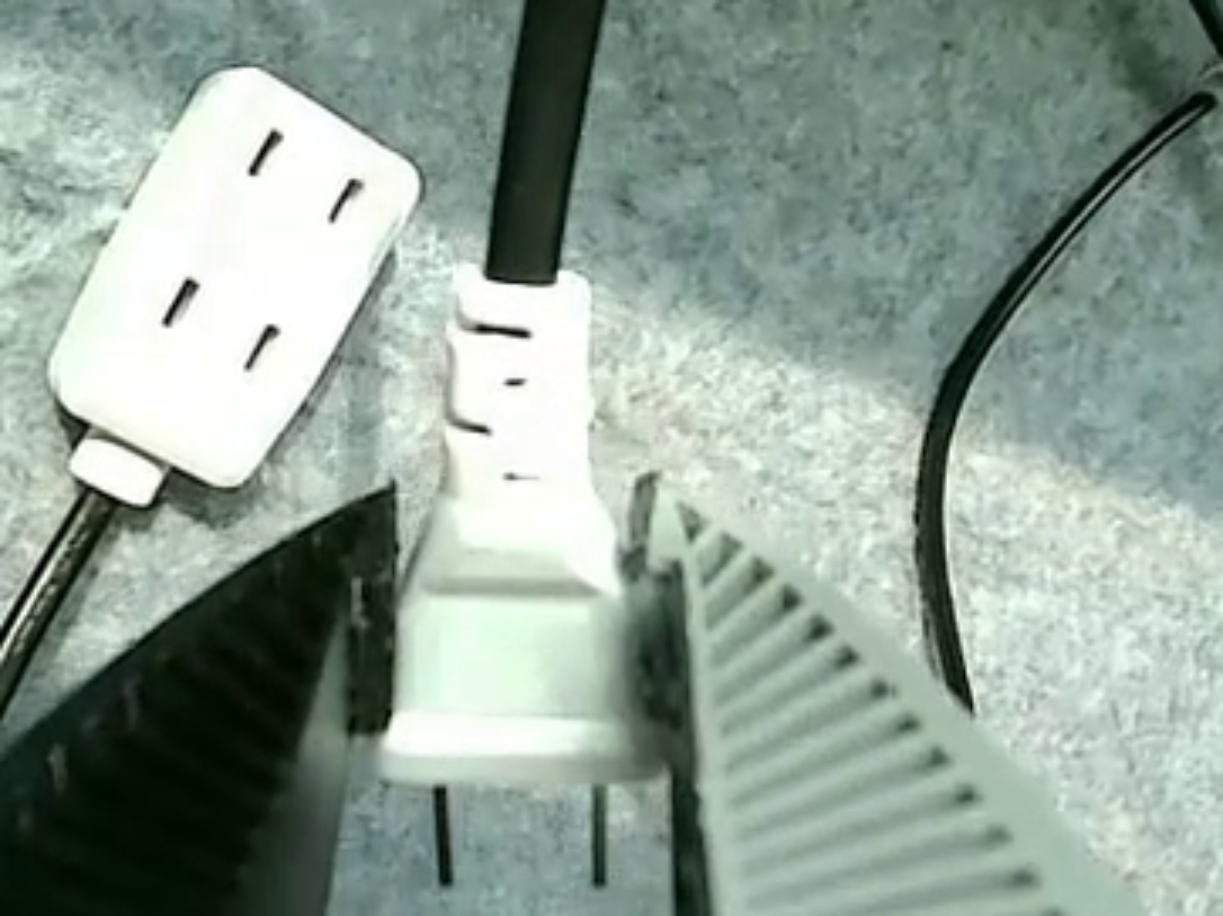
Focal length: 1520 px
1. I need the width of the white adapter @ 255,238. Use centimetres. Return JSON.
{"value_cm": 3.2}
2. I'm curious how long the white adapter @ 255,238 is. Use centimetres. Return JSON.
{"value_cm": 5.7}
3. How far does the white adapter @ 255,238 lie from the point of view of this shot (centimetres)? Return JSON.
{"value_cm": 19.4}
